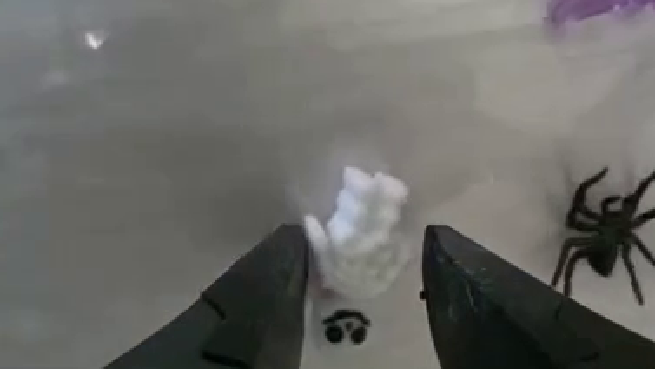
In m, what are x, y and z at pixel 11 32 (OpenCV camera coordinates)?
(-0.048, -0.023, 0.084)

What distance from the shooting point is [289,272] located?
8.4cm

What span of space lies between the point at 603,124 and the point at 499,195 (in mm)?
26

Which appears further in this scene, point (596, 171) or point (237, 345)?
point (596, 171)

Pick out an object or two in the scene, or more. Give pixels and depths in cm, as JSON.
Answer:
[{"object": "black plastic spider", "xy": [610, 241], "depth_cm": 12.5}]

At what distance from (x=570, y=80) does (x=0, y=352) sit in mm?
118

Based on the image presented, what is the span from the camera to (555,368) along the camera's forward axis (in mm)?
62

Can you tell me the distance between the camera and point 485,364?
0.263 ft

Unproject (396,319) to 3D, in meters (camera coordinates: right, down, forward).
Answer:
(0.014, 0.028, 0.119)

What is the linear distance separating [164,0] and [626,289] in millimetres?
117

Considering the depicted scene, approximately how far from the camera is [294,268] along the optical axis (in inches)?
3.44

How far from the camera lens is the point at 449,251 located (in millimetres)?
94

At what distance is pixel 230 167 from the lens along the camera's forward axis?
10.0 cm

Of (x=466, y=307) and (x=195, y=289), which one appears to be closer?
(x=466, y=307)

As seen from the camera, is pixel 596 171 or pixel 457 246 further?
pixel 596 171

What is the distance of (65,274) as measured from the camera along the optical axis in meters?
0.100

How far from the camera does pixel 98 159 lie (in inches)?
3.70

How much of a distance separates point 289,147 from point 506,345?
0.160 ft
